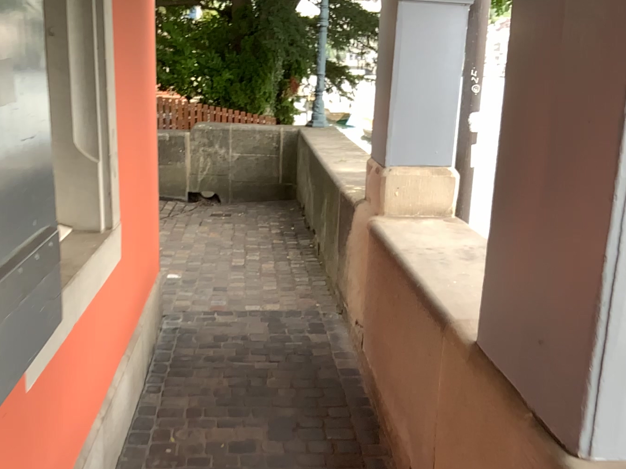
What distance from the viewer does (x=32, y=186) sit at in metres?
1.37

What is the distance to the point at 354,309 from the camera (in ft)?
12.5

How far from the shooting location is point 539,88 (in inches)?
60.2

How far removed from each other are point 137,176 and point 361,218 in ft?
4.16

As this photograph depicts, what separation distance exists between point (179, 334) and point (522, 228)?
2489 millimetres

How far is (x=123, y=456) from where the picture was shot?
256 cm

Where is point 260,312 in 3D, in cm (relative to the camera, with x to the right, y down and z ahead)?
(-30, 44, 416)

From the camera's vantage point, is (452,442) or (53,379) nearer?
(53,379)

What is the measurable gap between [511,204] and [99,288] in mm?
1268

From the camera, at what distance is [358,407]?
9.99 feet

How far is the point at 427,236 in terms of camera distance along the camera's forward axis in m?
3.03

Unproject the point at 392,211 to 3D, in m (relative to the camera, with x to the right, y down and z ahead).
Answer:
(0.36, -0.10, 3.44)

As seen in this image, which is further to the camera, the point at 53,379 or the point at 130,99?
the point at 130,99

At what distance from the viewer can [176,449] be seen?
2.63 meters

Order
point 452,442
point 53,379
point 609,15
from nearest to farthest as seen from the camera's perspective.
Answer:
1. point 609,15
2. point 53,379
3. point 452,442

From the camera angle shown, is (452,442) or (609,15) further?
(452,442)

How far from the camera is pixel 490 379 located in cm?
166

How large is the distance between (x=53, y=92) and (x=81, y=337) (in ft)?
2.70

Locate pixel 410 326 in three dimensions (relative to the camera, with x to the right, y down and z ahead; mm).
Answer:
(325, 310, 2519)

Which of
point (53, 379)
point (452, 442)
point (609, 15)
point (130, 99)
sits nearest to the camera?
point (609, 15)

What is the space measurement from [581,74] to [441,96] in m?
2.07

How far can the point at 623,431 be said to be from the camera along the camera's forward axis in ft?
4.46

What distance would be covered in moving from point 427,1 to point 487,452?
7.18 ft
